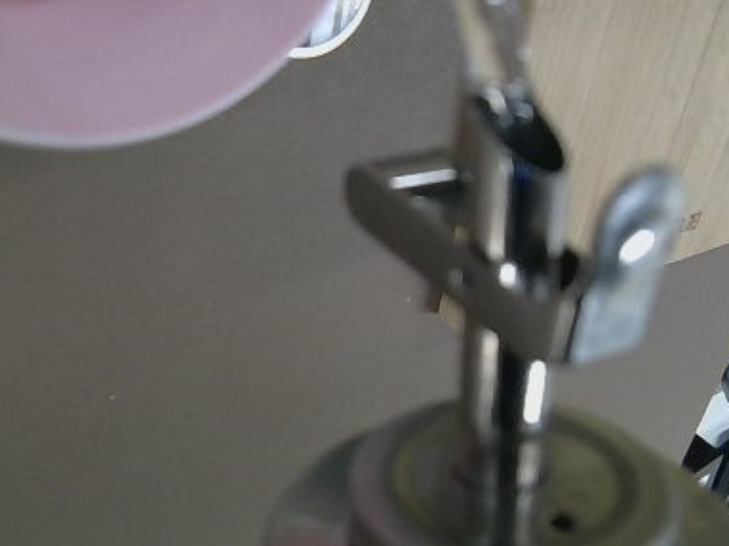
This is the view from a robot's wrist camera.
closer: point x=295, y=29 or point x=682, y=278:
point x=295, y=29
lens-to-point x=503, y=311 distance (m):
0.134
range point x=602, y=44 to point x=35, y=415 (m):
0.240
